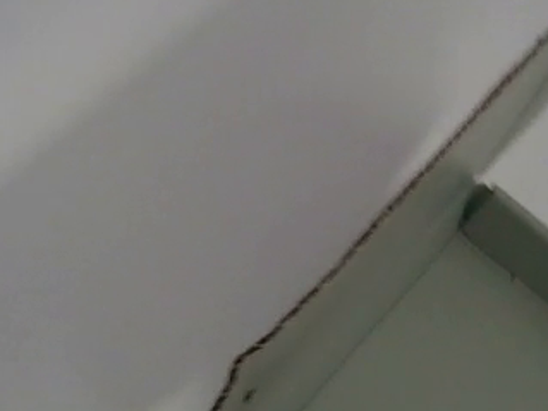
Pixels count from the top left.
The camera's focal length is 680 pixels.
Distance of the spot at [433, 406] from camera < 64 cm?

Yep

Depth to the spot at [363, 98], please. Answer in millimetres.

Depth: 343 mm.

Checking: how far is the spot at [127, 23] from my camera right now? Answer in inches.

It's 13.5 in away.

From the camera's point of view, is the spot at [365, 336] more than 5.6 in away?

Yep

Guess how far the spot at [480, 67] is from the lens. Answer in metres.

0.361 m, roughly.

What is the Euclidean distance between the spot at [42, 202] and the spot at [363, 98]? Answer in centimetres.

Around 16.4 cm.

